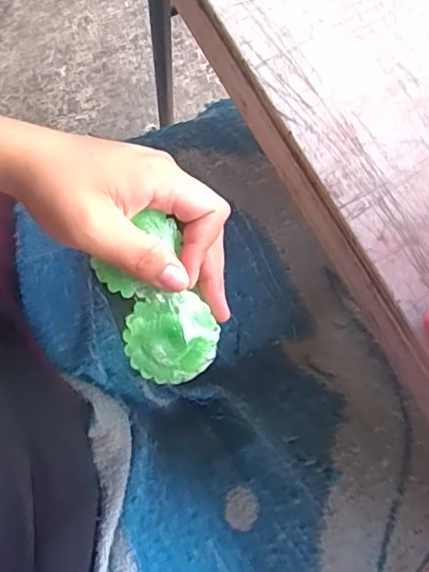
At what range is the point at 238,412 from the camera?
1.493 ft

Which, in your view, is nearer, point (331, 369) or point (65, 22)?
point (331, 369)

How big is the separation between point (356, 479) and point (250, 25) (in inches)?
12.34

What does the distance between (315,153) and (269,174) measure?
0.145 meters

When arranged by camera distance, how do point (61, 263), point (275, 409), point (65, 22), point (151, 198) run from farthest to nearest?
point (65, 22), point (275, 409), point (61, 263), point (151, 198)

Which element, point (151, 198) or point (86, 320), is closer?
point (151, 198)

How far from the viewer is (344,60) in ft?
1.004

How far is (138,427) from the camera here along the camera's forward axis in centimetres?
45.3

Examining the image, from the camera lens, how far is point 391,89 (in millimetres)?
307

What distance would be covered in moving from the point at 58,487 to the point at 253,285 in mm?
201

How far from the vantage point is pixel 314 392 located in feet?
1.555

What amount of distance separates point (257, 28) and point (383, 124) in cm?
8.8

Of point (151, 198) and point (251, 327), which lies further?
point (251, 327)

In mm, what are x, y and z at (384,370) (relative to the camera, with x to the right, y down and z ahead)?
(133, 62, 484)

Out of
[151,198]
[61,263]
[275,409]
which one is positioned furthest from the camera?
[275,409]

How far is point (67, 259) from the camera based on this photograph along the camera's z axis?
1.392 feet

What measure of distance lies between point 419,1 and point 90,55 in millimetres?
849

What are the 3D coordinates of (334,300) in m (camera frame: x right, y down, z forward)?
(0.104, 0.010, 0.523)

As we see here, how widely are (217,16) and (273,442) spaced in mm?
296

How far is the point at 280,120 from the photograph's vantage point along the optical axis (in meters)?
0.307

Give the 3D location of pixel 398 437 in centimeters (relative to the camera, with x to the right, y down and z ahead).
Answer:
(12.9, 10.3, 44.6)

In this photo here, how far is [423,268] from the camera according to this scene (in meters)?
0.304

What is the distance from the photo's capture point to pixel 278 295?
1.626 ft
